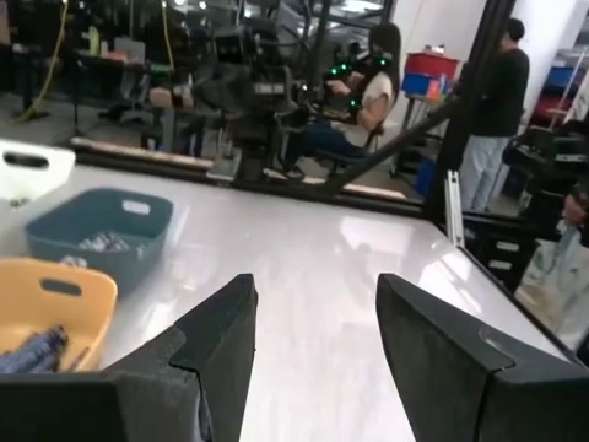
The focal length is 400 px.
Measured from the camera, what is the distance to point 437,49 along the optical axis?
3700mm

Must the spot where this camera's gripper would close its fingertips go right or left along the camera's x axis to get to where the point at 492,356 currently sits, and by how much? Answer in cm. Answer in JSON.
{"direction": "right", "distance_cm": 2.6}

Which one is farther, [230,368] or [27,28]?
[27,28]

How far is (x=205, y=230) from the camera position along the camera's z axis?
0.574 m

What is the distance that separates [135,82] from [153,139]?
1.390 metres

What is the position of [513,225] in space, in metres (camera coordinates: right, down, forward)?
(0.450, 0.009, 0.832)

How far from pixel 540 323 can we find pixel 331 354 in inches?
11.79

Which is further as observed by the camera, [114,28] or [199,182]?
[114,28]

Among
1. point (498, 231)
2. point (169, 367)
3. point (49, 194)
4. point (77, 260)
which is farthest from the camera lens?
point (498, 231)

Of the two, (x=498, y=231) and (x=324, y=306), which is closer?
(x=324, y=306)

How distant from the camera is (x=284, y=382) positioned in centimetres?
33.2

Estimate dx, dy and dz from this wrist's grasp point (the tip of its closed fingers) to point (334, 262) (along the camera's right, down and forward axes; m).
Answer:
(0.050, 0.038, 0.453)

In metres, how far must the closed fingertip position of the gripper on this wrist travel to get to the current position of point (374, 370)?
0.291

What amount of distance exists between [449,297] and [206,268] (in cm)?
31.4

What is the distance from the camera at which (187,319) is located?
77mm

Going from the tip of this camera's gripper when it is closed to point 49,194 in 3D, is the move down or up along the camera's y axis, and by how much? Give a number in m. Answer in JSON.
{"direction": "up", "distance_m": 0.050}

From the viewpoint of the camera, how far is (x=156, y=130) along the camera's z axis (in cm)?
251.9

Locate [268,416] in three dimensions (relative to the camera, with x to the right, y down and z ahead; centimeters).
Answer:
(-2.0, 14.7, 29.6)

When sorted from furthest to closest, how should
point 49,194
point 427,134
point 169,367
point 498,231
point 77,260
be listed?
point 498,231 > point 427,134 > point 49,194 > point 77,260 > point 169,367

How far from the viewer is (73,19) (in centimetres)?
338.3

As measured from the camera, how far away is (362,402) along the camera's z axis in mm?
329

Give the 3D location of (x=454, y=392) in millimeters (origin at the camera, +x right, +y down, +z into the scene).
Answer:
(27, 29, 68)

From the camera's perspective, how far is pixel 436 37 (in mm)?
3949

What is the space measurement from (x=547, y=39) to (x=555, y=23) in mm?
155

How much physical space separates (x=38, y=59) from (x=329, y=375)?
4.190 m

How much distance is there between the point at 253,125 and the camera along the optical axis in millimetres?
611

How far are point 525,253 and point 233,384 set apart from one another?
0.923m
